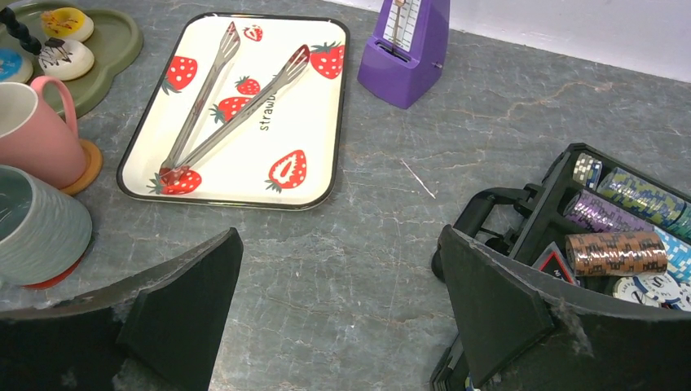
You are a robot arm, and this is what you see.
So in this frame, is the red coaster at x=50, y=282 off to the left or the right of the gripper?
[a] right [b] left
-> [b] left
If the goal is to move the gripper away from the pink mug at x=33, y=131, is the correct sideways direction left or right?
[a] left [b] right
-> [b] right
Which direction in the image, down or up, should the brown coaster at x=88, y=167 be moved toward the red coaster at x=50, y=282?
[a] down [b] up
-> [a] down
